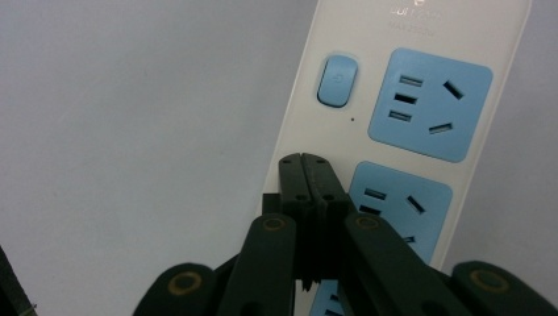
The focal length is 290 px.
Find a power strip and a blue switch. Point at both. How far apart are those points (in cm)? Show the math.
Power strip: at (405, 62), depth ≈ 10.1 cm
Blue switch: at (340, 71), depth ≈ 10.3 cm
Difference in the image plane ≈ 2.3 cm
Depth difference = 10.3 − 10.1 = 0.2 cm
Total distance = √(difference in the image plane² + depth difference²) = √(2.3² + 0.2²) = 2.3 cm
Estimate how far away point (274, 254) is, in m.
0.060
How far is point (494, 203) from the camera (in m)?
0.125
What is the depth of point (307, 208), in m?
0.075
